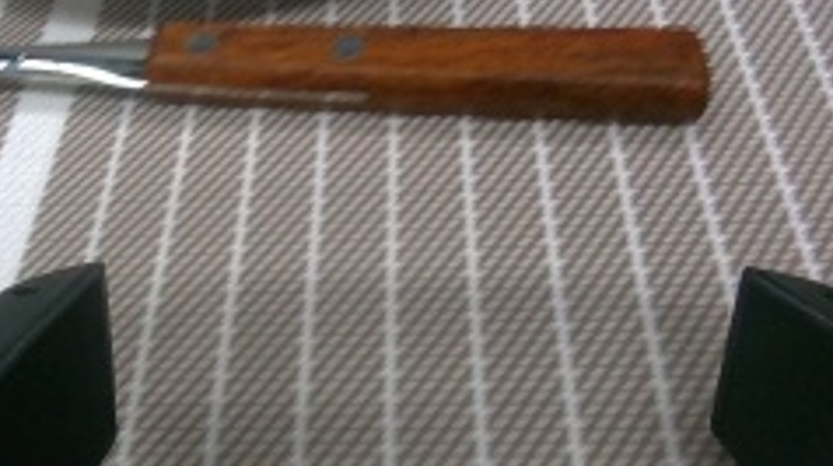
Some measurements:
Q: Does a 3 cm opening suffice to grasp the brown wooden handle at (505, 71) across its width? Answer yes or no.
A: Yes.
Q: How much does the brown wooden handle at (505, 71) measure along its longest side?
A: 9.8 cm or so.
